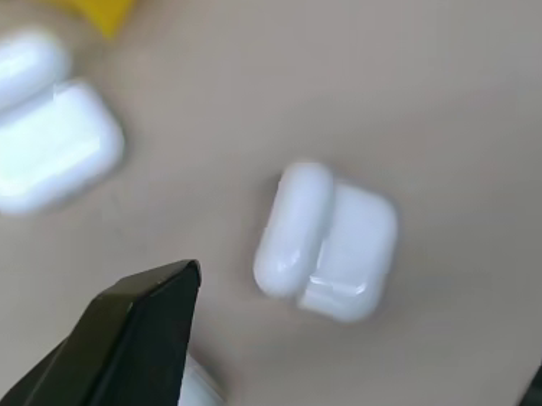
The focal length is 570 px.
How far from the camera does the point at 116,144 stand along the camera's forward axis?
0.194 meters

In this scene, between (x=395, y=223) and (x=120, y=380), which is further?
(x=395, y=223)

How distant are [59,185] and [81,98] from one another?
29mm

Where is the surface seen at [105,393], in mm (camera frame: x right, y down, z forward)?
(-19, 22, 65)

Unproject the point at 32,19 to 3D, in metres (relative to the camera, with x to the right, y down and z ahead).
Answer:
(-0.082, -0.063, 0.211)

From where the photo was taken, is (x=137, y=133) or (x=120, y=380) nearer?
(x=120, y=380)

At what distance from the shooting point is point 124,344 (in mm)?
70

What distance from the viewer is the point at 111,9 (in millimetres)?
190

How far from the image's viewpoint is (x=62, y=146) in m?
0.185

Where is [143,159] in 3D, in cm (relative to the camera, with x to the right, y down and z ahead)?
(-4.4, -1.5, 20.5)

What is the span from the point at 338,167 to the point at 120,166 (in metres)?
0.078

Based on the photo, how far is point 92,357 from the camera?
0.068 metres

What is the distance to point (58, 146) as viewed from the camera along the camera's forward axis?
18.5cm

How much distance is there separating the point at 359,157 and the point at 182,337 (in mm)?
138

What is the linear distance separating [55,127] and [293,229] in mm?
80

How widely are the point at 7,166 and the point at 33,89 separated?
2.5cm

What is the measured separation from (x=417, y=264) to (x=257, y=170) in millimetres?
69

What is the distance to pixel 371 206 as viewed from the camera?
194 millimetres

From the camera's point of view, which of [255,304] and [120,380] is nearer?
[120,380]

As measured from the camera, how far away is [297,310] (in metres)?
0.197

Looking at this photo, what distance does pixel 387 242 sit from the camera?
191 millimetres
